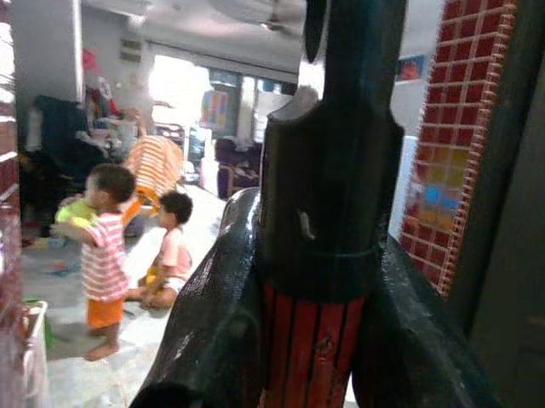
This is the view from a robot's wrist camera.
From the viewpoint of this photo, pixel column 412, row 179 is 92.6 cm away.
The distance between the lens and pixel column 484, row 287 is 87.5 cm.
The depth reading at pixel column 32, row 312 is 93.9 cm.
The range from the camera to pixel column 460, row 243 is 83.3 cm.
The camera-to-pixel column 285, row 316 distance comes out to 6.2 cm.
